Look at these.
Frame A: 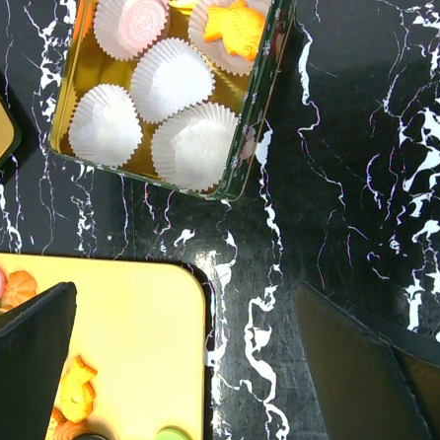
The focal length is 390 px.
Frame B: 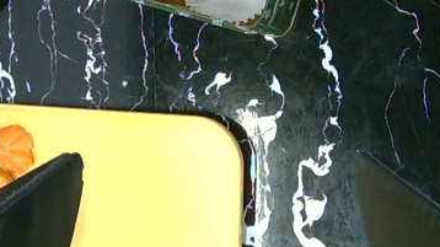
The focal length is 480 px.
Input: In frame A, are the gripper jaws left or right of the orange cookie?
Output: right
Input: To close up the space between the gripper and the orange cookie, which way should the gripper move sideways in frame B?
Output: left
